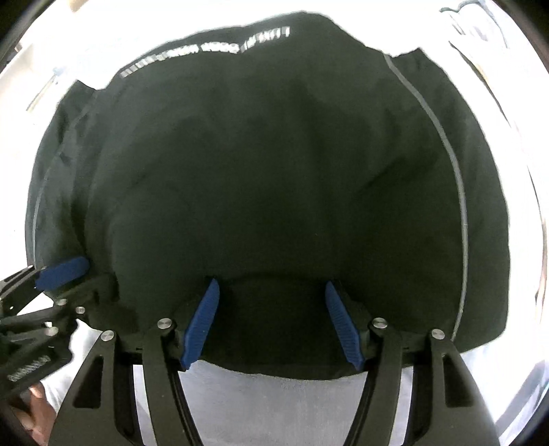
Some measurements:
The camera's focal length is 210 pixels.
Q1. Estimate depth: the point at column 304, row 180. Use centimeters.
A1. About 13 cm from the camera.

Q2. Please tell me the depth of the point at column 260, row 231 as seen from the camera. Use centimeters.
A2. About 13 cm.

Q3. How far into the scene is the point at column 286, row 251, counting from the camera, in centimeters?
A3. Its depth is about 13 cm.

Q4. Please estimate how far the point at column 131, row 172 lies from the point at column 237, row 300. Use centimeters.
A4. Looks like 12 cm.

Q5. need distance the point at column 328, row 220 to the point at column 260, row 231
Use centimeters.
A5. Close to 4 cm.

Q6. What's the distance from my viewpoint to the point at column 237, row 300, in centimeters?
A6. The camera is 12 cm from the point at column 237, row 300.

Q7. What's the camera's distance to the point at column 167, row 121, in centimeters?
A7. It's roughly 14 cm from the lens.

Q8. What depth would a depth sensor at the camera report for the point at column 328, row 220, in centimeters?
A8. Somewhere near 13 cm.

